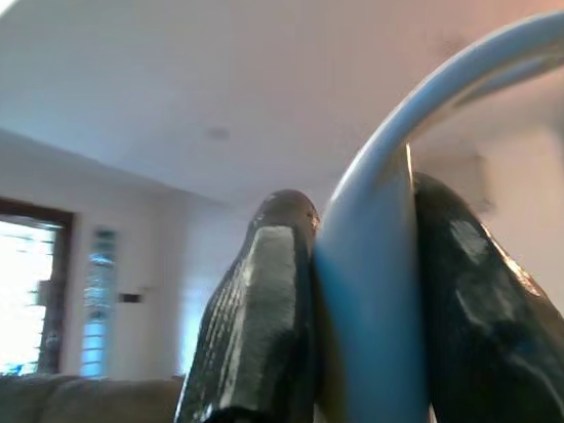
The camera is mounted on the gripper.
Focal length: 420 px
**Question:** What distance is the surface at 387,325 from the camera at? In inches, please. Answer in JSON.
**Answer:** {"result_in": 2.6}

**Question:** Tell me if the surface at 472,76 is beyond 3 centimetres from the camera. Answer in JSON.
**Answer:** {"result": true}

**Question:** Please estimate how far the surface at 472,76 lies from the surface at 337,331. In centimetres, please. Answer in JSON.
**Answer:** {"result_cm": 4.5}

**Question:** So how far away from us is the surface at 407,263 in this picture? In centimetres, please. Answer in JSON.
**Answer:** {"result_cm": 6.8}

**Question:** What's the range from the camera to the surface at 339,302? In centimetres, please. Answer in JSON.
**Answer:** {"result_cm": 6.9}

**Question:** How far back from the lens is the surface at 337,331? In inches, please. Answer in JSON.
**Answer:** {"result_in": 2.7}

